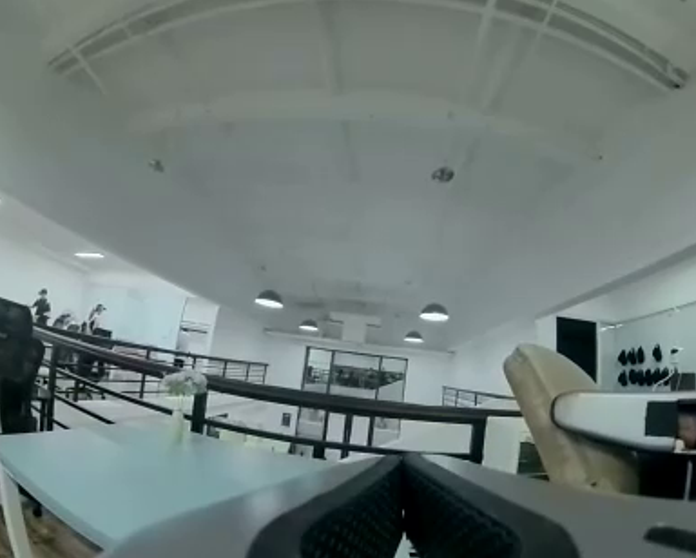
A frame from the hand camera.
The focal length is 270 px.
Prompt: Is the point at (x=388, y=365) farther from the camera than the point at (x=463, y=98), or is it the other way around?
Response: The point at (x=388, y=365).

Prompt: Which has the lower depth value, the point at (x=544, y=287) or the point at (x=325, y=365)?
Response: The point at (x=544, y=287).

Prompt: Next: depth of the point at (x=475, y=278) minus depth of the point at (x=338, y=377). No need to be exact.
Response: -263 cm.

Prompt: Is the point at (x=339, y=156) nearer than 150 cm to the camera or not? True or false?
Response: False.

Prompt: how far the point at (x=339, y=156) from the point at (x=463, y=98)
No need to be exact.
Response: 152 cm.

